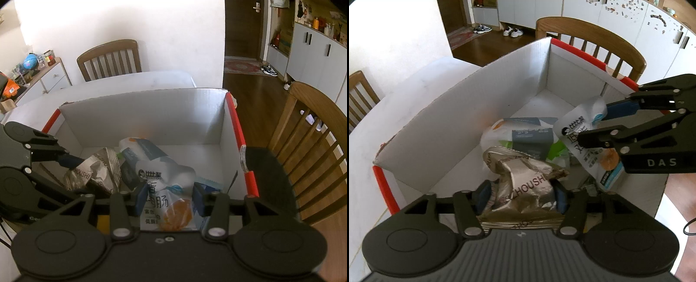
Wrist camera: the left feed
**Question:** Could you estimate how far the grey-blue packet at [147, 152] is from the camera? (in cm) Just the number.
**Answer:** 21.9

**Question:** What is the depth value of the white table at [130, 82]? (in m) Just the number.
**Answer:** 0.465

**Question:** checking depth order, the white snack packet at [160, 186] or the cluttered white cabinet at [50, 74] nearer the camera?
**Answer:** white snack packet

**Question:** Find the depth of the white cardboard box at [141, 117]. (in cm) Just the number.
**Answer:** 24.3

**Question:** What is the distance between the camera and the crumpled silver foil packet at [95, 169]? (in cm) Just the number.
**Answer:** 17.3

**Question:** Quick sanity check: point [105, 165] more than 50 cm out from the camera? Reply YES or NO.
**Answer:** NO

